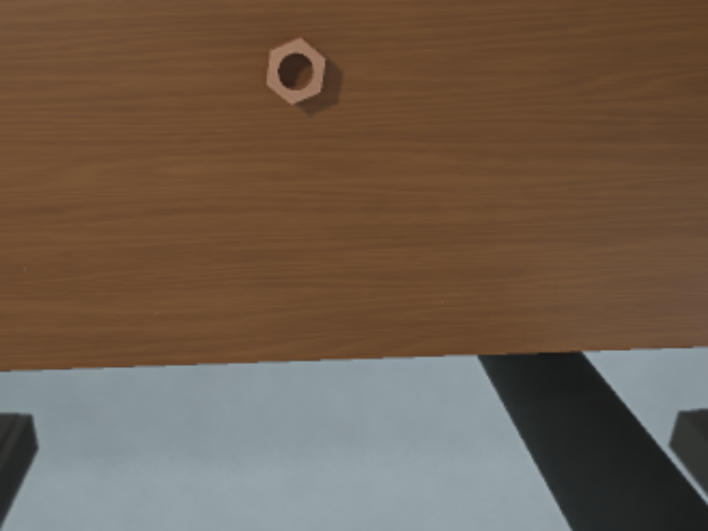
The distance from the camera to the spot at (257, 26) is 36.5 cm.
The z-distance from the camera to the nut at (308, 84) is 36.3 cm.
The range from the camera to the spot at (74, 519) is 150.8 cm.
